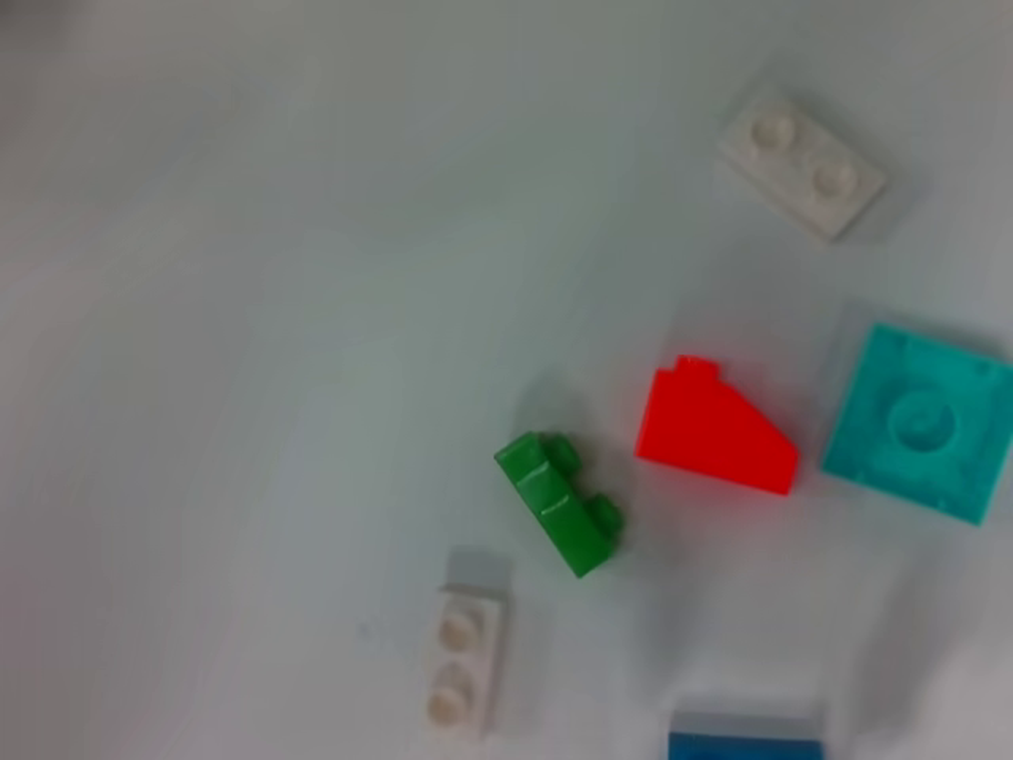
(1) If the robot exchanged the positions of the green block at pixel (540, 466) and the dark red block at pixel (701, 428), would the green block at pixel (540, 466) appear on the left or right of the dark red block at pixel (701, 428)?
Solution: right
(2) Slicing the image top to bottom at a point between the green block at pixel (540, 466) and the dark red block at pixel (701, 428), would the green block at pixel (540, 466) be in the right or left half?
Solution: left
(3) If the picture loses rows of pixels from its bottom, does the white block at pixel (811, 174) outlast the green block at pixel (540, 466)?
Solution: yes
